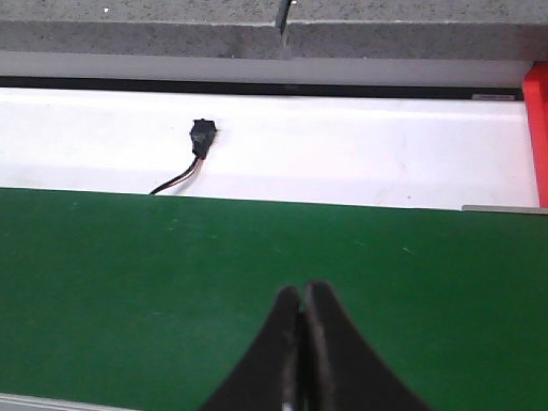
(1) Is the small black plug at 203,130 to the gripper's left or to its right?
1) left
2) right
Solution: 1
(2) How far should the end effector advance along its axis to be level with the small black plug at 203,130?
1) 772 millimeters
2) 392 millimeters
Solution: 2
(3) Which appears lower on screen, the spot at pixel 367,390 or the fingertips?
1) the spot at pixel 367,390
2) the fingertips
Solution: 1
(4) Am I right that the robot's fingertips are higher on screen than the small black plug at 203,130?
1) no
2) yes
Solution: 1
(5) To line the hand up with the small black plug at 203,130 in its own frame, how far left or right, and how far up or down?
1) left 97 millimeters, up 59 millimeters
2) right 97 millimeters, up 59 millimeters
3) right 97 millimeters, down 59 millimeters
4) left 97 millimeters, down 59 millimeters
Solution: 4
